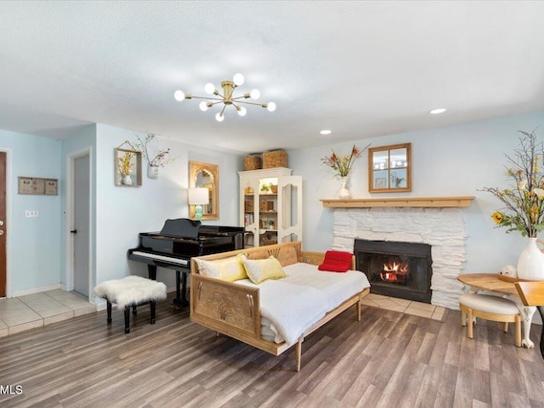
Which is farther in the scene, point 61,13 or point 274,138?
point 274,138

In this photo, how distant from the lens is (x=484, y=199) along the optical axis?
375 centimetres

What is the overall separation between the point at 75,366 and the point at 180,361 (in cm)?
86

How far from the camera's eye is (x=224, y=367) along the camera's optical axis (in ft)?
7.80

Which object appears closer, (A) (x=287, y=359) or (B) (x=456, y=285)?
(A) (x=287, y=359)

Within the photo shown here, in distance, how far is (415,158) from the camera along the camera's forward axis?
422 centimetres

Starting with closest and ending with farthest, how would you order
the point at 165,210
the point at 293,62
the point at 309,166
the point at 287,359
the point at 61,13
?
the point at 61,13, the point at 293,62, the point at 287,359, the point at 165,210, the point at 309,166

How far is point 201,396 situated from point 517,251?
3.84 meters

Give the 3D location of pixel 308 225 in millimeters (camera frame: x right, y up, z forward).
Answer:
(637, -373, 5164)

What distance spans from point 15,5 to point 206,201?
128 inches

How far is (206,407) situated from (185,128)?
3149 mm

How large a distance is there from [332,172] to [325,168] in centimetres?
15

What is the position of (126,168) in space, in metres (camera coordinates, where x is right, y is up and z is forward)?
(-1.99, 0.49, 3.86)

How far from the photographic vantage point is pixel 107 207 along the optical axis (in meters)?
3.66

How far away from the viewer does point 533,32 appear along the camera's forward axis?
185 centimetres

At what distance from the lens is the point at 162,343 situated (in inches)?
109

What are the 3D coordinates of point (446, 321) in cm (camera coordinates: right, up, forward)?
(202, -136, 344)

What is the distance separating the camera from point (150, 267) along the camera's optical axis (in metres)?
3.93

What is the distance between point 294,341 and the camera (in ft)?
7.36

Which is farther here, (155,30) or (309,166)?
(309,166)

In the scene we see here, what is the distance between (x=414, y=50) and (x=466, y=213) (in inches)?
105

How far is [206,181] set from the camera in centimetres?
521

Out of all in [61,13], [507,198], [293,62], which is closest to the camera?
[61,13]
